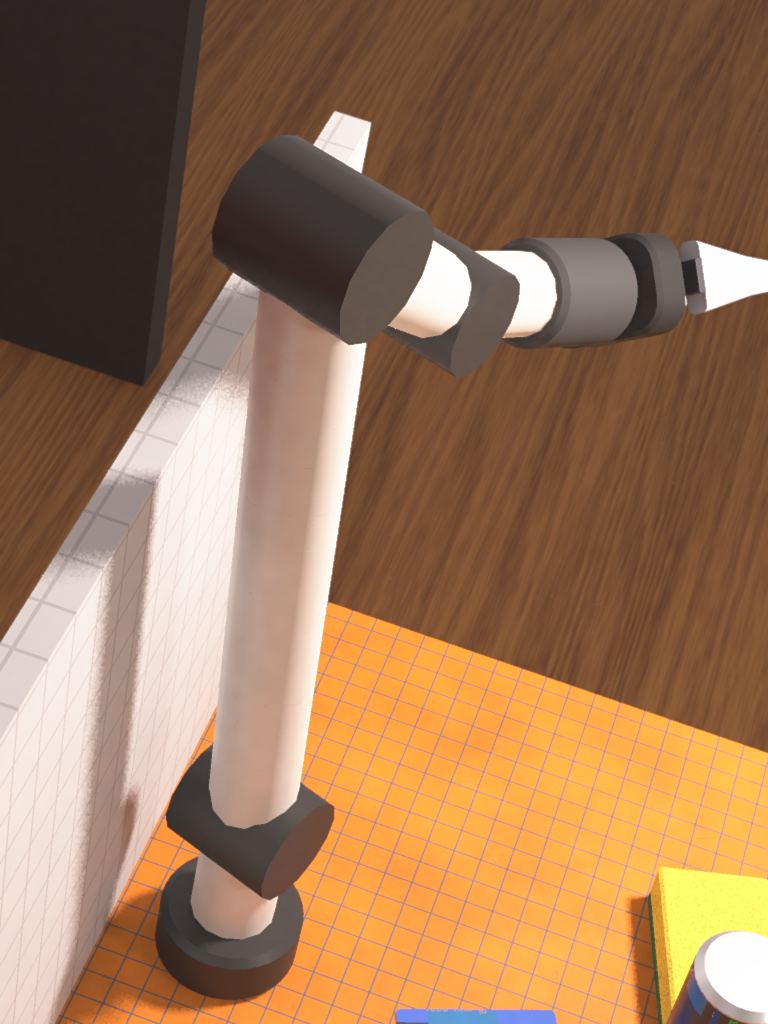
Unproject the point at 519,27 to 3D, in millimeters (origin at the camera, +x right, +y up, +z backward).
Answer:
(196, 701, -3318)

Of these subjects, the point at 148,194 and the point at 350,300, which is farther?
the point at 148,194

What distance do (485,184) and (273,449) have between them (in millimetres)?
2143

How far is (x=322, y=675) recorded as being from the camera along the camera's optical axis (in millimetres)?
1361

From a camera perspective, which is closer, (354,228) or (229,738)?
(354,228)

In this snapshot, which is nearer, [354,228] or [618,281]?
[354,228]

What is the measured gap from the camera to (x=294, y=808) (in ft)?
3.64

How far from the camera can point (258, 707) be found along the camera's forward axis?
103.9cm

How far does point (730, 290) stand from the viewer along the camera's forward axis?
1242 mm

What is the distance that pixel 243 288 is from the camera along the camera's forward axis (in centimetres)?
107.4

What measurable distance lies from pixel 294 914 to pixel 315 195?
0.48m

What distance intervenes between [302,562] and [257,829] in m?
0.19

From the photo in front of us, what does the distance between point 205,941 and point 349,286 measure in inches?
18.03

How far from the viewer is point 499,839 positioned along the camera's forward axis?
1293 mm

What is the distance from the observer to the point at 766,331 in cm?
288.6

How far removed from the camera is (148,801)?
1213 mm

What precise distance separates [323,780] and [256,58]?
2.00 m

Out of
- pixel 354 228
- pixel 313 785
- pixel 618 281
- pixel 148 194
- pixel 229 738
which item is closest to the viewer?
pixel 354 228

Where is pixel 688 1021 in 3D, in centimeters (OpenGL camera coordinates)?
(14.5, -24.3, -109.6)

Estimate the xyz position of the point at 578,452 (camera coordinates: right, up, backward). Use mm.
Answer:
(225, 69, -2657)

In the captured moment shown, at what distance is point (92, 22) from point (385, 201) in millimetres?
1552

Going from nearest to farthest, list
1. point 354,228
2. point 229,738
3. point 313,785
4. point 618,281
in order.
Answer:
1. point 354,228
2. point 229,738
3. point 618,281
4. point 313,785

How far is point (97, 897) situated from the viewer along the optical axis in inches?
45.65
